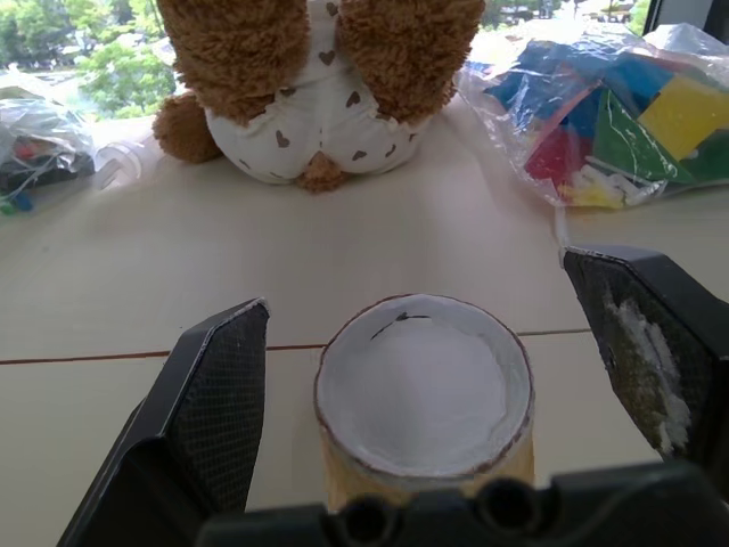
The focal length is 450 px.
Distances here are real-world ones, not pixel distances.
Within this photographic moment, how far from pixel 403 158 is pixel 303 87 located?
0.296 ft

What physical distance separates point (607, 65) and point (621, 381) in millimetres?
270

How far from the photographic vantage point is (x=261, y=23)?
0.794 feet

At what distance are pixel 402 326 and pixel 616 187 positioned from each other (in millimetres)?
249

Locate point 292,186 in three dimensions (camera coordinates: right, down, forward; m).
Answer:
(-0.053, -0.070, 0.360)

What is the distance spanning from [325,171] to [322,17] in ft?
0.32

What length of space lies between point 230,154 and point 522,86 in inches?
8.51

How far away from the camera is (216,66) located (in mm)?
257

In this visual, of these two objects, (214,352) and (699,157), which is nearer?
(214,352)

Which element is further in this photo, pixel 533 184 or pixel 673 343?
pixel 533 184

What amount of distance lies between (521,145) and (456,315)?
0.24 m

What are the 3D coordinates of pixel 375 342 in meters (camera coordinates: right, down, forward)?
(0.004, 0.016, 0.105)

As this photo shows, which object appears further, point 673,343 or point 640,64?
point 640,64

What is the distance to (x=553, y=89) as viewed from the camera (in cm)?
29.9

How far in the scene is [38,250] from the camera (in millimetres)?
321

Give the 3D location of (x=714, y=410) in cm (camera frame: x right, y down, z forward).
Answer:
(4.7, 1.8, 5.9)

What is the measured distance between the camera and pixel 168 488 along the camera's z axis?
0.199ft

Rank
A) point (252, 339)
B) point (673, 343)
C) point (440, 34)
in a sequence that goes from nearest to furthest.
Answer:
1. point (673, 343)
2. point (252, 339)
3. point (440, 34)

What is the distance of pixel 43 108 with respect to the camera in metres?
0.42

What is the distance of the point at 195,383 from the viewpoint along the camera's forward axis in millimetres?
67

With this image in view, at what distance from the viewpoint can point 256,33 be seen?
0.24 metres

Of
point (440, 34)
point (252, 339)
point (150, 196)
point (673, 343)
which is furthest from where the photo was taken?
point (150, 196)

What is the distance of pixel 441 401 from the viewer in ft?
0.32
